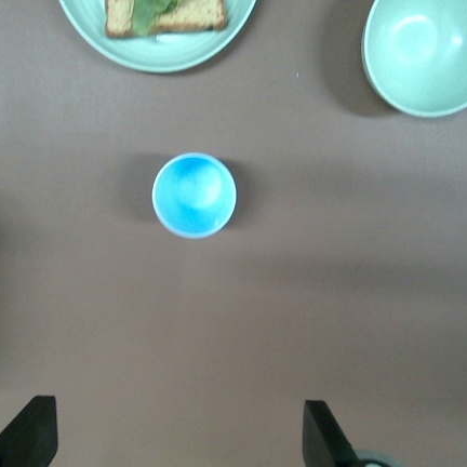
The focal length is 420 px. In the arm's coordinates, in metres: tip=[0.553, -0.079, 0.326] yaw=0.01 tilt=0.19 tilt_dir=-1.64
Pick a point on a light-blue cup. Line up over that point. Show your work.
Light-blue cup: at (195, 191)
Spot straight below the gripper: (201, 238)
Gap right in the image ≈ -0.004 m
Gap up in the image ≈ 0.055 m
Image right, in the arm's axes = (cos(yaw), sin(yaw)) = (cos(0.01), sin(0.01)) = (1.000, 0.010)
Image up, in the arm's axes = (-sin(yaw), cos(yaw)) = (-0.010, 1.000)
Move = gap right * image right + gap up * image up = -0.004 * (1.000, 0.010) + 0.055 * (-0.010, 1.000) = (-0.005, 0.055) m
Goal = tip + move = (0.553, -0.079) + (-0.005, 0.055) = (0.548, -0.024) m
Length of the move = sqrt((-0.005)^2 + 0.055^2) = 0.055 m
Already lined up (within 0.02 m)? 0.055 >= 0.02, so no
